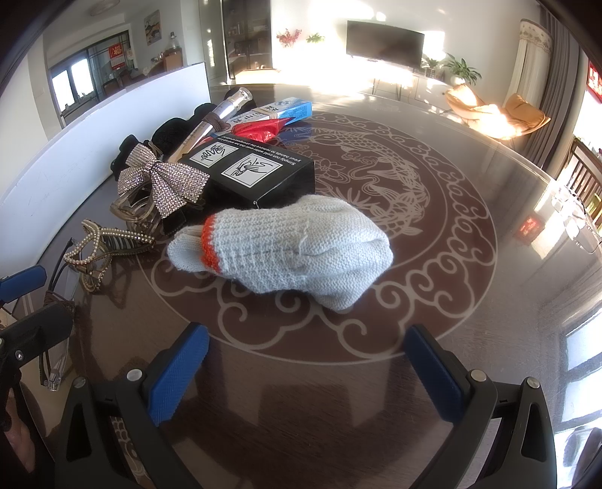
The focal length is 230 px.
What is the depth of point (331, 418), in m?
0.09
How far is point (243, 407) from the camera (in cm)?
9.5
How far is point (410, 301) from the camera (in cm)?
13.0
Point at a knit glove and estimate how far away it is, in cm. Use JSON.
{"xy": [286, 250], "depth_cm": 10.1}
